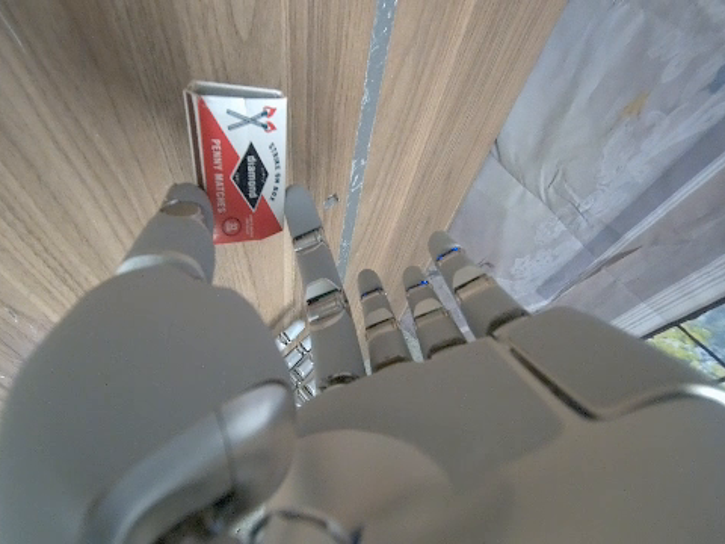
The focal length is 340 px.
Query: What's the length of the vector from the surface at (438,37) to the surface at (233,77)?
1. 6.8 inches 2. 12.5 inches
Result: 1.
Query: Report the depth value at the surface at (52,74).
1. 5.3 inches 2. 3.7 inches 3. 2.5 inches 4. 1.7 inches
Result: 1.
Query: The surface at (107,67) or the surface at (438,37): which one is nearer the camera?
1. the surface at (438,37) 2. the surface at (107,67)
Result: 2.
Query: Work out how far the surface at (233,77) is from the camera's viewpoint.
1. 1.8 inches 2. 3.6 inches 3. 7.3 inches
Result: 3.
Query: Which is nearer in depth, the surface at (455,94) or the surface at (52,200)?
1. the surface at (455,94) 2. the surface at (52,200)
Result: 2.
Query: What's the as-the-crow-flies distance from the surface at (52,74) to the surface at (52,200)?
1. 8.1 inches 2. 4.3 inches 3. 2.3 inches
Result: 3.
